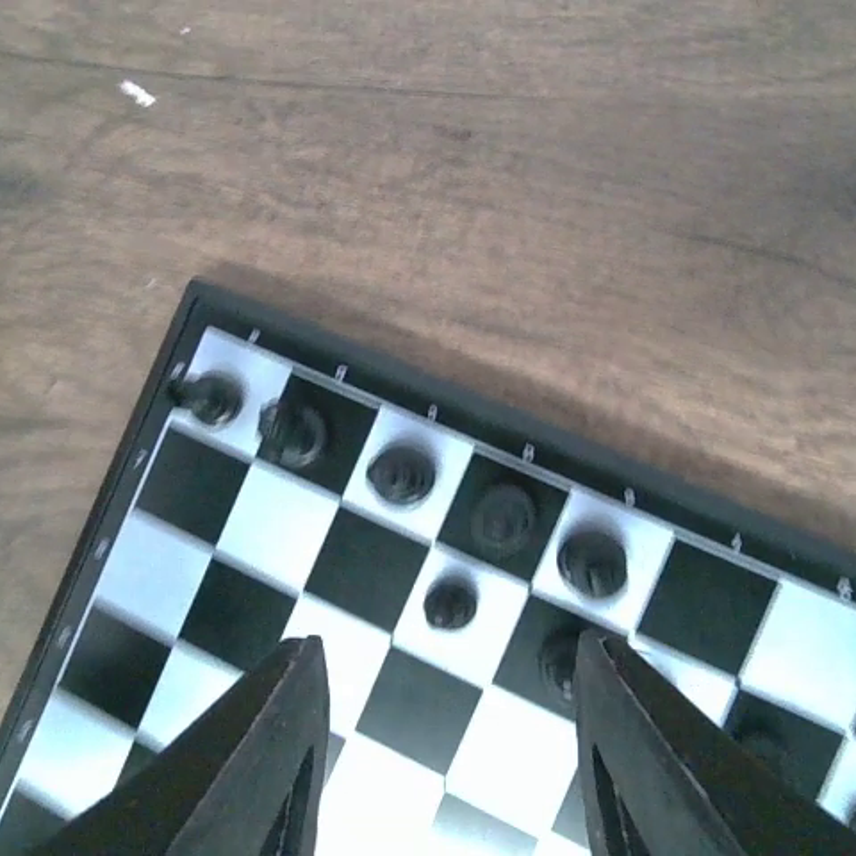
With respect to the gripper, is the black pawn at 591,557 located on the left or on the right?

right

State whether the board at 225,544 appears left or right of the gripper.

left

How far is the board beyond where the jaws currently end, along the gripper axis? No need to be exact. Spell it out.

eleven centimetres

